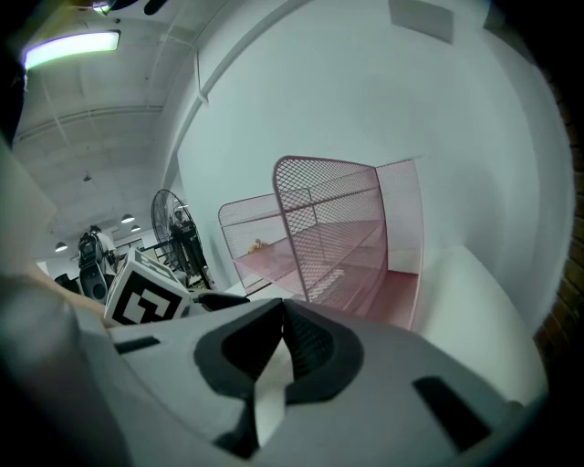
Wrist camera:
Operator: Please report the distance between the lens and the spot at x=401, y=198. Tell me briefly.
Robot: It's about 256 millimeters away.
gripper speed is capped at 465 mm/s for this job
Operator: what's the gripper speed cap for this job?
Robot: 465 mm/s
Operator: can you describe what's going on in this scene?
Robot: a gripper is pointed at a pink mesh organizer with shelves, standing in front of a plain white wall. off to the left there's a white cube with a black and white marker on it, with a big fan and other equipment further back. the room has a high white ceiling with lights on.
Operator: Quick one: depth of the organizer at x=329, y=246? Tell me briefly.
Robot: Maybe 148 millimeters.
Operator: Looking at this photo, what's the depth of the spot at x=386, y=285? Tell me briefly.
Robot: About 280 millimeters.
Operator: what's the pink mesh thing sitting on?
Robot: a white surface
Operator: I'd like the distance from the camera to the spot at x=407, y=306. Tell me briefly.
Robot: About 207 millimeters.
